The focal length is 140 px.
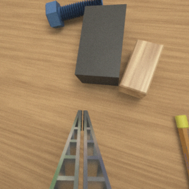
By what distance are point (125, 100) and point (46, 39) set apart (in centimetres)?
15.5

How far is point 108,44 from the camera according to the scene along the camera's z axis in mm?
158

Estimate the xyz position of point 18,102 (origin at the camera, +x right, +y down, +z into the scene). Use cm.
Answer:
(-11.6, 1.2, 20.4)

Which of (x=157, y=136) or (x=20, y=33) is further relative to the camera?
(x=20, y=33)

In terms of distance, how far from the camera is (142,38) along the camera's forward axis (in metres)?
0.194

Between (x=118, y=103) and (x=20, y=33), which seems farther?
(x=20, y=33)

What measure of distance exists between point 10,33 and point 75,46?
12.4 centimetres

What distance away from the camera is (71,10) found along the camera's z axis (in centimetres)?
19.3

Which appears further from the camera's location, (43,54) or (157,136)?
(43,54)

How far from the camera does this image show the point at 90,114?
7.29 inches

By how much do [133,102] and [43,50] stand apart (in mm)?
156

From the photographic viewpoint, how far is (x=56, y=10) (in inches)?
7.29

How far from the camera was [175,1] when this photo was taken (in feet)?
0.644

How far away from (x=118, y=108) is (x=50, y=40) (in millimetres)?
148

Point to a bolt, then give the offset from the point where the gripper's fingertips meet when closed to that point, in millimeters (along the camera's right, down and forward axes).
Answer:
(66, 11), offset (-27, -139, 52)

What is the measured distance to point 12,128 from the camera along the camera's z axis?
19.8 centimetres

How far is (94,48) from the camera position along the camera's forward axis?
15.9 cm

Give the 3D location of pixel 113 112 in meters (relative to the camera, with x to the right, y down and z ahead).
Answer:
(0.024, 0.023, 0.182)

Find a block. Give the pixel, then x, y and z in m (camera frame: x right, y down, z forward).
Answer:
(141, 68), at (0.050, -0.028, 0.153)
